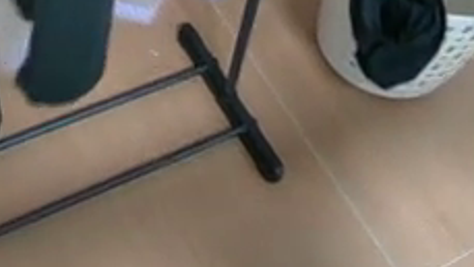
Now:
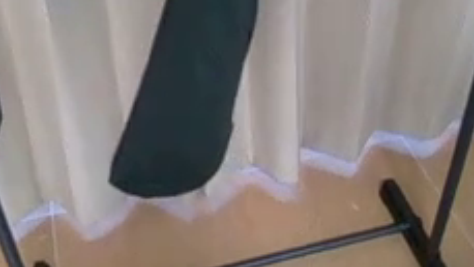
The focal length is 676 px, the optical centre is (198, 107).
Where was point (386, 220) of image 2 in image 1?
[185, 64]
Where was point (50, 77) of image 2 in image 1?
out of view
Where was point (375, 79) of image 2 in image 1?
out of view
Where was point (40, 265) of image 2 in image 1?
out of view
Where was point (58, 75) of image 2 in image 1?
out of view
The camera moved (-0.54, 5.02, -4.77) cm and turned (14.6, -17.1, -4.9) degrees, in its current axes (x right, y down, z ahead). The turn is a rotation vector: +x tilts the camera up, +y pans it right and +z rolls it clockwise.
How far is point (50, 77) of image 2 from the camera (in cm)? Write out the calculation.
In image 1: out of view, so can't triangulate
Estimated depth: about 125.6 cm
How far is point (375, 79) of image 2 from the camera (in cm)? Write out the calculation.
In image 1: out of view, so can't triangulate
Estimated depth: about 144.3 cm
